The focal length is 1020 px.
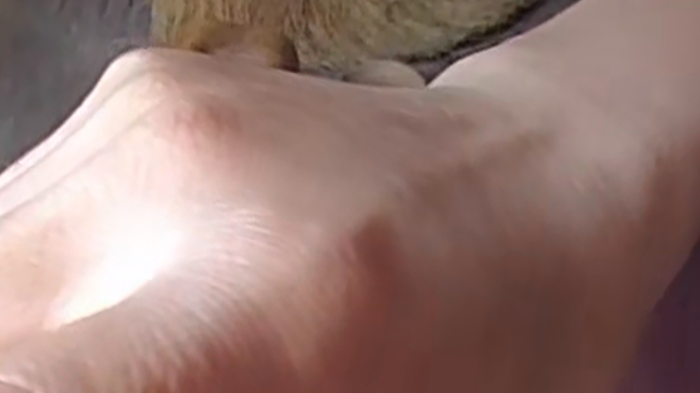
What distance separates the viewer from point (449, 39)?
813 mm

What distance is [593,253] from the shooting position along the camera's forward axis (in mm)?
139

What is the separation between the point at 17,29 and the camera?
88.9 centimetres

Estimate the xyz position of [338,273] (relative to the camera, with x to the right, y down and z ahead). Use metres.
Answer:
(-0.001, 0.008, 0.101)

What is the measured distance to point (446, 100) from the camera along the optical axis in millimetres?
148

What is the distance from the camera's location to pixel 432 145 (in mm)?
134

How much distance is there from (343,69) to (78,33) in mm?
246

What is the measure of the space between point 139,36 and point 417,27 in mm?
248

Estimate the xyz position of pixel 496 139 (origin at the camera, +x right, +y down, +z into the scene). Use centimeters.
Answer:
(2.1, -0.8, 14.3)

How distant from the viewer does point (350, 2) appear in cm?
79.8

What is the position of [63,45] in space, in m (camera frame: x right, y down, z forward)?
(-0.248, -0.131, 0.880)

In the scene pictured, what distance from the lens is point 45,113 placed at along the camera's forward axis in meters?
0.830

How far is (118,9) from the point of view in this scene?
2.927 ft

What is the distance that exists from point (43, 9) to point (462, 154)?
835 mm

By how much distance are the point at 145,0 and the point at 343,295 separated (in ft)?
2.678

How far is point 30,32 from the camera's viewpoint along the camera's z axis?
886 mm
